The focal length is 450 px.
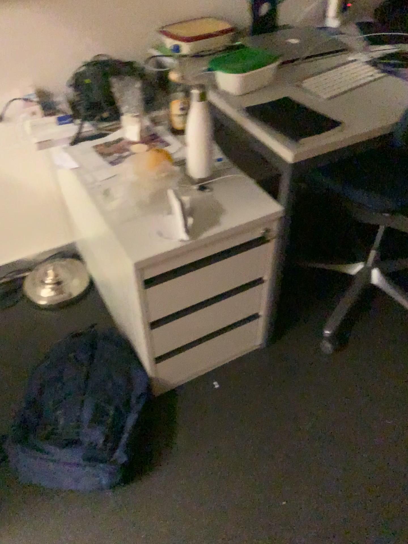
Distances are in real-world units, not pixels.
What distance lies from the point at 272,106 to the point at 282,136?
0.21m

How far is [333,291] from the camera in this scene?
179 centimetres

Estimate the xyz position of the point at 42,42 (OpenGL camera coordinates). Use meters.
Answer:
(-0.50, 0.69, -1.40)

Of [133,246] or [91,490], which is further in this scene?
[91,490]

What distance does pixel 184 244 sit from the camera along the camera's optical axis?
108 cm

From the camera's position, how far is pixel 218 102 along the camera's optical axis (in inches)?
48.3

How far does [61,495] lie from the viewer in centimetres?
126

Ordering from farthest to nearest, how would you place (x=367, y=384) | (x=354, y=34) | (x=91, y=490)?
(x=354, y=34) → (x=367, y=384) → (x=91, y=490)

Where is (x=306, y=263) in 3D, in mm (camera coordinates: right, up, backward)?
(416, 11, -1838)

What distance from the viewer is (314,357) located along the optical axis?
157 centimetres

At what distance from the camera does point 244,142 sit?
208cm

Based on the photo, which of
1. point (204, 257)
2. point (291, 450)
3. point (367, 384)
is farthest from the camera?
point (367, 384)

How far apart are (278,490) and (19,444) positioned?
29.3 inches

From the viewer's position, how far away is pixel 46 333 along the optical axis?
65.2 inches

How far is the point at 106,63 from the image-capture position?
151 cm

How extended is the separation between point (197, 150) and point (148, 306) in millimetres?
435

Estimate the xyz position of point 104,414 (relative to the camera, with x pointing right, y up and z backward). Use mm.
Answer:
(-274, -410, -1259)

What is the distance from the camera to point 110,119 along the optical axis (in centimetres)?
144

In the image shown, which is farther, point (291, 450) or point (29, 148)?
point (29, 148)

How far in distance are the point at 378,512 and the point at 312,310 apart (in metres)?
0.71

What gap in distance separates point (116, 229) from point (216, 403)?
672 millimetres

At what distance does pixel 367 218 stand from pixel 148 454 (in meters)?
1.09

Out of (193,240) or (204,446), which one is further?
(204,446)
